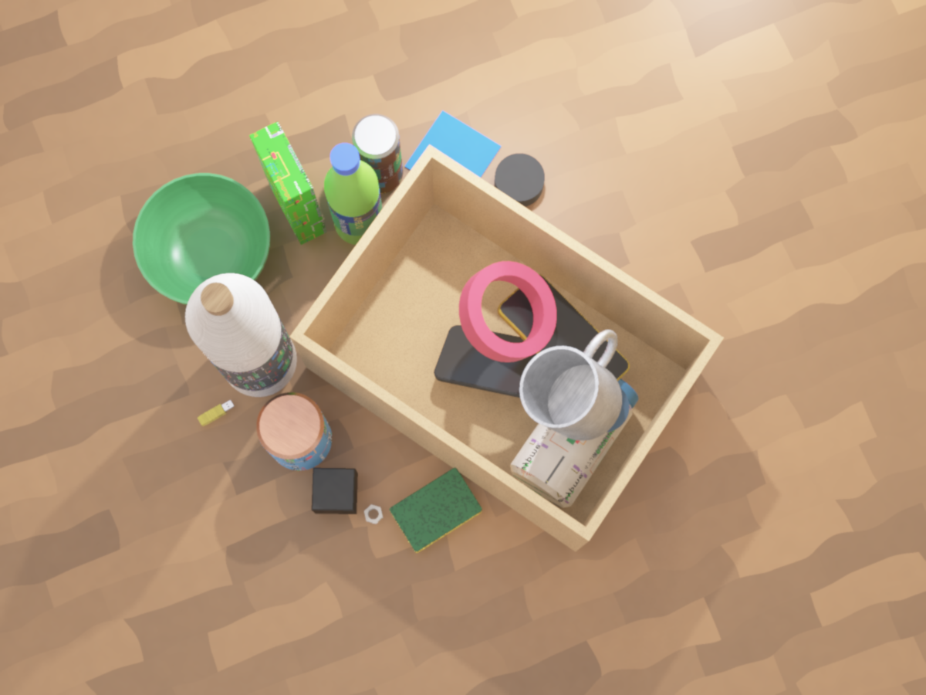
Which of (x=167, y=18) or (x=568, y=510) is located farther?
(x=167, y=18)

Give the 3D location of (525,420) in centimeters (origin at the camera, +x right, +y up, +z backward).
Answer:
(7.3, -8.5, -166.8)

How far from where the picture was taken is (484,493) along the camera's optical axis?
165.4 centimetres

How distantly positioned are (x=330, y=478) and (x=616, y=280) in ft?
1.274

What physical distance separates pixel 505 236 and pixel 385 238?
0.149 metres

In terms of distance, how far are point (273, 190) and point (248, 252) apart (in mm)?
82

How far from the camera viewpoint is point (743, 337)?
1.693m

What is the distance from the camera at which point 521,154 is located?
1.710 metres

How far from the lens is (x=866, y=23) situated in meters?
1.775

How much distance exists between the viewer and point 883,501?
1.654 metres

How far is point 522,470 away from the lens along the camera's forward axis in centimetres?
158.5

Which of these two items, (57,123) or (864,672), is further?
(57,123)

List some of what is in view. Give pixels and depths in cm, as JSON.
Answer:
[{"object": "plug", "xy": [214, 413], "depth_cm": 166.0}, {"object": "box", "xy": [288, 182], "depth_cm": 155.0}]

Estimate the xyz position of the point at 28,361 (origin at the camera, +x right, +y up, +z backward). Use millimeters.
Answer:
(-511, -16, -1683)

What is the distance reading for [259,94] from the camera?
1752 mm

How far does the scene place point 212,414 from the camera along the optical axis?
1.660 m

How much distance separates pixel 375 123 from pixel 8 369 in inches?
20.53
